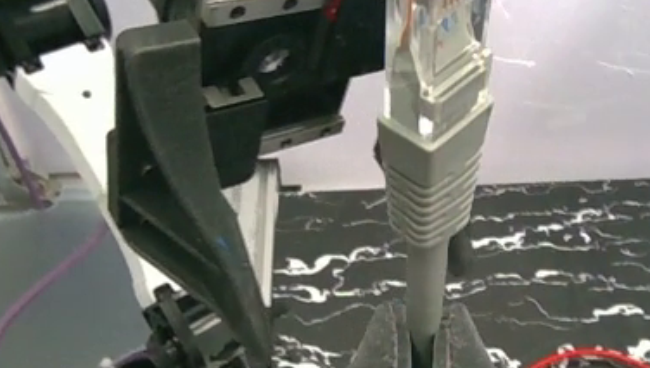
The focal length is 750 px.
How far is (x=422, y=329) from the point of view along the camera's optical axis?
0.125 m

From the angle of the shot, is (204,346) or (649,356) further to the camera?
(649,356)

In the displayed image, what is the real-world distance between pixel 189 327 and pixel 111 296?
239 millimetres

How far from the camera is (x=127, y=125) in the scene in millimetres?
253

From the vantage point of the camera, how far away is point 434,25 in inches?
3.43

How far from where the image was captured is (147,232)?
0.291m

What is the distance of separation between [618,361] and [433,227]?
0.642m

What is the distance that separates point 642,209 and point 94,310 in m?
0.600

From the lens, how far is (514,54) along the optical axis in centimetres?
81.6

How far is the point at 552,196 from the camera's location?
859 millimetres

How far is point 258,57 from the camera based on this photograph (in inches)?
11.25

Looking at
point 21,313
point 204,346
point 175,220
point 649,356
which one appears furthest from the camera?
point 21,313

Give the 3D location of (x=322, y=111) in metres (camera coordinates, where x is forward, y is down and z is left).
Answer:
(0.337, -0.032, 0.000)

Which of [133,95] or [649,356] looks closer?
[133,95]

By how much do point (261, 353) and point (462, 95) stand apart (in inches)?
7.60

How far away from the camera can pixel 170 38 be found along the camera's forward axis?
23.1 cm

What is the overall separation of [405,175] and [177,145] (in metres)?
0.155

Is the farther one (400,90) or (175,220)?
(175,220)

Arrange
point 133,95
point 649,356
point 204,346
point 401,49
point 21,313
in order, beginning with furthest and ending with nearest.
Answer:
1. point 21,313
2. point 649,356
3. point 204,346
4. point 133,95
5. point 401,49

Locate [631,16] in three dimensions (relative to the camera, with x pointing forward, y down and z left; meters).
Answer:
(0.779, -0.182, -0.331)

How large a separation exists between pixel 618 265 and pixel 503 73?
9.73 inches

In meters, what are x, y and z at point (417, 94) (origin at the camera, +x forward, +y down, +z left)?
(0.093, -0.011, -0.012)

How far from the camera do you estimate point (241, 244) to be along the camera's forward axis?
0.263 m
